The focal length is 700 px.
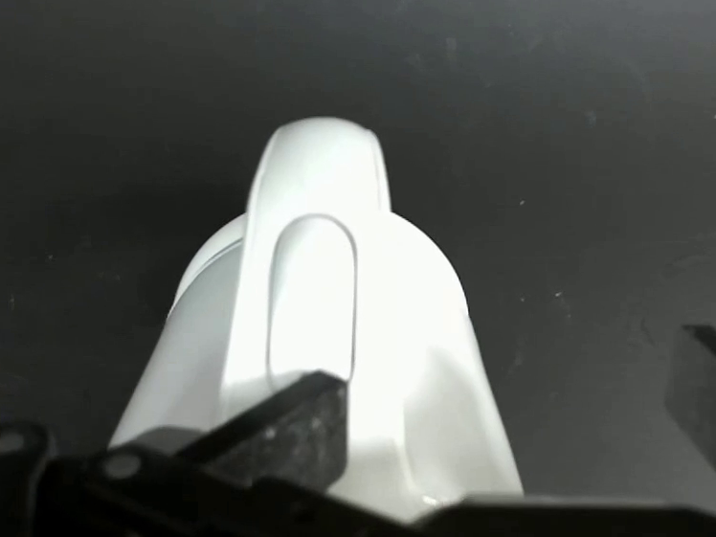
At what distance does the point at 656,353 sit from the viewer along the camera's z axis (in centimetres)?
34.4

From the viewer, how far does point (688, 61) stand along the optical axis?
28.9 cm

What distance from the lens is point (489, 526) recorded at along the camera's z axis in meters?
0.080

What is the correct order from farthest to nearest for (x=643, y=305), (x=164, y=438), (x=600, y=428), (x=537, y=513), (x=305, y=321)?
(x=600, y=428)
(x=643, y=305)
(x=305, y=321)
(x=164, y=438)
(x=537, y=513)

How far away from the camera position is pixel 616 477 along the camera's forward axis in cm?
37.3

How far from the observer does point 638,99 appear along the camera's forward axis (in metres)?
0.294

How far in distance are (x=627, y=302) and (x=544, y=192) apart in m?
0.071

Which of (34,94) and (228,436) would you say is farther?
(34,94)

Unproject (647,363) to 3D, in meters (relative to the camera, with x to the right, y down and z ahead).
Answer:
(0.142, 0.047, 0.346)

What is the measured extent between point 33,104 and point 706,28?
0.275 metres

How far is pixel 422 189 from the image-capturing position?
307mm

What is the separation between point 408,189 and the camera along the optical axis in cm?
30.7

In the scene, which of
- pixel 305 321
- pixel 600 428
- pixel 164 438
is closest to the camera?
pixel 164 438

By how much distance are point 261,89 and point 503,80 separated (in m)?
0.099

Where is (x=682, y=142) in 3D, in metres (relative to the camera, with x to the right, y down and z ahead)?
(0.140, -0.054, 0.303)

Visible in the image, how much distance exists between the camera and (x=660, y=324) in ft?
1.108

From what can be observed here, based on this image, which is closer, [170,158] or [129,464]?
[129,464]

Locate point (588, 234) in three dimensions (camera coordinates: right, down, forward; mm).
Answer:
(104, -15, 318)

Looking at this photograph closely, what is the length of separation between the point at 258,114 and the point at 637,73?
15.7 centimetres

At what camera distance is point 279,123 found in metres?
0.293

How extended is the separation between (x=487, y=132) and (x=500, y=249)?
5.4 centimetres

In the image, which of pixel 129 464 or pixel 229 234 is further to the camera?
pixel 229 234
